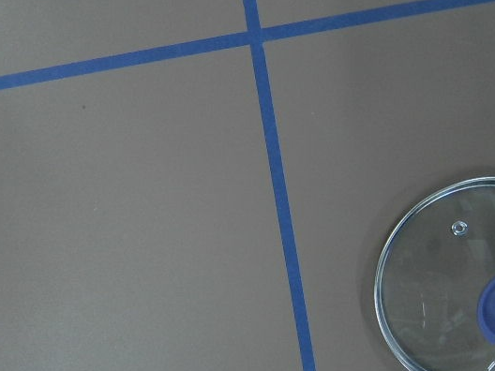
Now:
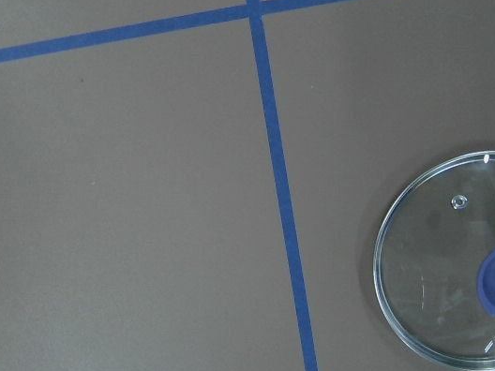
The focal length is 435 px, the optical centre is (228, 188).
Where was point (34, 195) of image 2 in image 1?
[37, 220]
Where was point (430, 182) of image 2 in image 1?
[431, 207]
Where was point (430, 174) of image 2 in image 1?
[431, 199]
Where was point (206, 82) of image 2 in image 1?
[208, 109]
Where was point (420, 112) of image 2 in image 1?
[420, 138]
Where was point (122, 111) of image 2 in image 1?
[124, 138]
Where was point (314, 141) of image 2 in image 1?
[315, 167]
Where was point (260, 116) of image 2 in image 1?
[261, 142]
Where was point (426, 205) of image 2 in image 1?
[426, 230]
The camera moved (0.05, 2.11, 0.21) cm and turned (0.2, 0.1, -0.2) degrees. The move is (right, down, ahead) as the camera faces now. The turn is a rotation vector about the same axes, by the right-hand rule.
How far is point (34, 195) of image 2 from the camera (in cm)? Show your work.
Same point in image 1: (37, 220)
Lens distortion: small
Corrected for the turn = (37, 220) rotated by (-0.2, -0.1, 0.2) degrees = (36, 221)
Shift in y = 221 - 195 = 26 px
Pixels from centre = 221 - 188 = 33 px
Depth = (focal length * move down - pixels from centre * move ahead) / shift = (435 * 2.11 - 33 * 0.21) / 26 = (917.85 - 6.93) / 26 = 910.92 / 26 = 35.0 cm
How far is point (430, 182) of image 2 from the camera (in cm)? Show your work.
Same point in image 1: (431, 207)
Lens distortion: small
Corrected for the turn = (431, 207) rotated by (-0.2, -0.1, 0.2) degrees = (430, 209)
Shift in y = 209 - 182 = 27 px
Pixels from centre = 209 - 188 = 21 px
Depth = (focal length * move down - pixels from centre * move ahead) / shift = (435 * 2.11 - 21 * 0.21) / 27 = (917.85 - 4.41) / 27 = 913.44 / 27 = 33.8 cm
